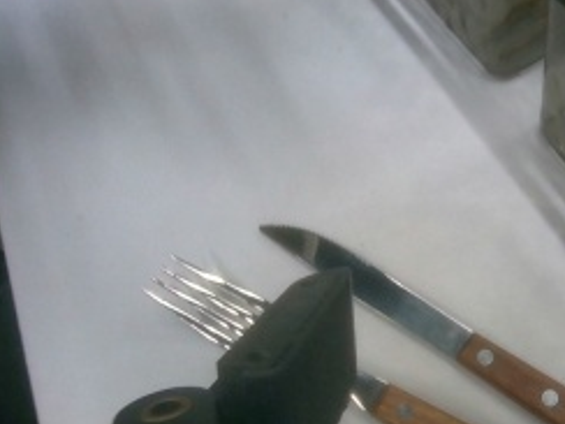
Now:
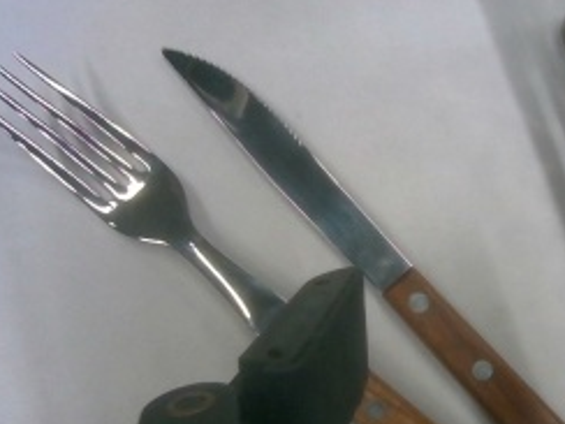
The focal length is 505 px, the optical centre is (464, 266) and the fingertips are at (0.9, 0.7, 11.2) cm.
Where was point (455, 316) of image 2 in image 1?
[517, 361]
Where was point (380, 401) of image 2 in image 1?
out of view
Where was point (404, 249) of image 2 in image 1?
[464, 321]
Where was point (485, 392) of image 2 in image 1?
[556, 415]
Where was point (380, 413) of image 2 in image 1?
out of view
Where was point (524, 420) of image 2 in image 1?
out of view
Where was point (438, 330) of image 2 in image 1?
[506, 375]
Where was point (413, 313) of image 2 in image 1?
[483, 367]
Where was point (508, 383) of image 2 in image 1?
out of view
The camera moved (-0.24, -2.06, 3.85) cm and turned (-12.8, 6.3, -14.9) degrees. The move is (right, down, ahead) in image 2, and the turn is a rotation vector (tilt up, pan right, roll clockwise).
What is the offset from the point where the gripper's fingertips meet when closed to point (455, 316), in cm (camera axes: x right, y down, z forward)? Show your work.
Same point in image 1: (517, 361)
Lens distortion: small
Without the rotation = (517, 361) rotated by (12.8, -6.3, 14.9) degrees = (450, 251)
Shift in y = 251 - 316 = -65 px
Pixels from centre = 251 - 266 = -15 px
Depth = (focal length × move down - pixels from centre × move ahead) / shift = (505 × (-2.06) - (-15) × 3.85) / (-65) = (-1040.3 - (-57.75)) / (-65) = -982.55 / (-65) = 15.1 cm
Right of the camera = (x - centre x) × depth / focal length = (455 - 464) × 15.1 / 505 = -0.3 cm
Down from the camera = (y - centre y) × depth / focal length = (316 - 266) × 15.1 / 505 = 1.5 cm
Offset = (right, down, depth) - fingertips = (-0.3, 1.5, 15.1) - (0.9, 0.7, 11.2) = (-1.2, 0.8, 3.9) cm
Between the fingers? no
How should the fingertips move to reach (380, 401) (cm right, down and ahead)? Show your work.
Same point in image 1: out of view, so can't triangulate
Depth by eye ≈ 14.1 cm
Right of the camera = (x - centre x) × depth / focal length = (380 - 464) × 14.1 / 505 = -2.3 cm
Down from the camera = (y - centre y) × depth / focal length = (401 - 266) × 14.1 / 505 = 3.8 cm
Offset = (right, down, depth) - fingertips = (-2.3, 3.8, 14.1) - (0.9, 0.7, 11.2) = (-3.2, 3.1, 2.9) cm
Between the fingers? no
